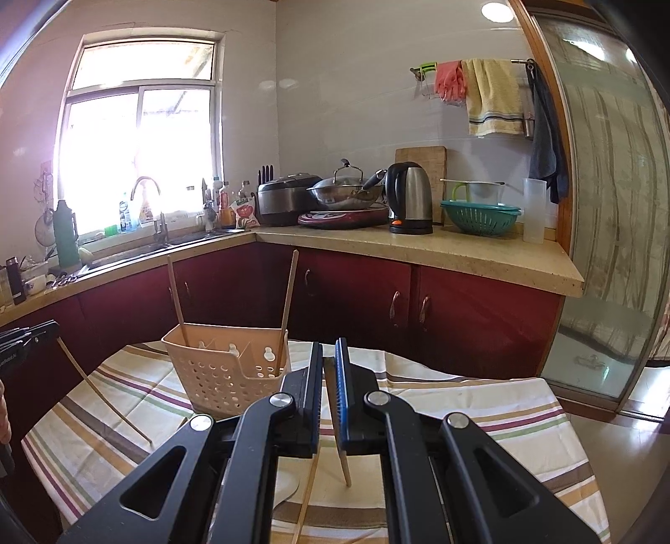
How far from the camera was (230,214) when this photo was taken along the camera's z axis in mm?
1305

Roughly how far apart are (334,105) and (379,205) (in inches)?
30.04

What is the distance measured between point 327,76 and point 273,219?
1.00 m

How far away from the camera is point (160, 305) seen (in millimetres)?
802

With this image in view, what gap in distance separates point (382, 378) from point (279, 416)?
0.41 meters

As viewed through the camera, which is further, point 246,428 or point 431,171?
point 431,171

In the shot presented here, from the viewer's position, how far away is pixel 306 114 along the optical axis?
139.1 centimetres

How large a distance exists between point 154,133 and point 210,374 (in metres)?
1.62

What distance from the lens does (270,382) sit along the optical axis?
305 mm

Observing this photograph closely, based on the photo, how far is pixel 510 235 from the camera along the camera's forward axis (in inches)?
29.72

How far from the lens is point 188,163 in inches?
52.44

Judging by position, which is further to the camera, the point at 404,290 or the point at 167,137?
the point at 167,137

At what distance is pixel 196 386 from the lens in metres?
0.33

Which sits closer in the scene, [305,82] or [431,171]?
[431,171]

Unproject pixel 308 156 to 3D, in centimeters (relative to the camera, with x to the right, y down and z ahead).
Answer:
(-11.8, -83.2, 148.8)

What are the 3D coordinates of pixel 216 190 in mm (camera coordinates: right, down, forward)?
(-653, -565, 1336)

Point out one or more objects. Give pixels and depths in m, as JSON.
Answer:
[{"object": "beige perforated utensil basket", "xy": [226, 377], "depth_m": 0.309}, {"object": "kettle", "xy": [408, 197], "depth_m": 0.720}]

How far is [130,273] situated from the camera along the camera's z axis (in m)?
0.69
